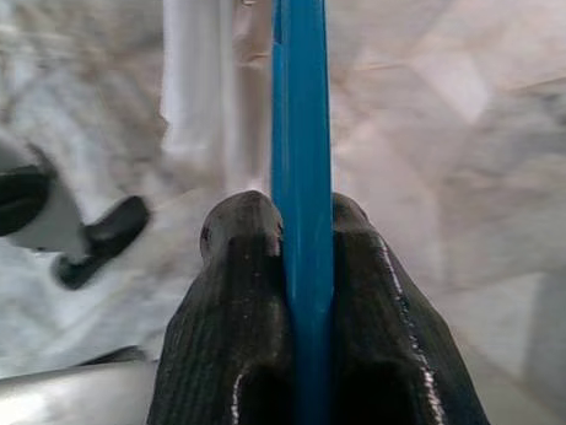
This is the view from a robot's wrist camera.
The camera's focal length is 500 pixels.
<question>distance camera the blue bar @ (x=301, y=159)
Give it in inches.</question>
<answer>2.7</answer>
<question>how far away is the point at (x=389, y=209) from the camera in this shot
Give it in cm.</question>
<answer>77.9</answer>
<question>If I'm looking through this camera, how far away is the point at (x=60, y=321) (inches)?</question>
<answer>29.7</answer>
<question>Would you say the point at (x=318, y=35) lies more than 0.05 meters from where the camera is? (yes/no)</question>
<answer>yes</answer>
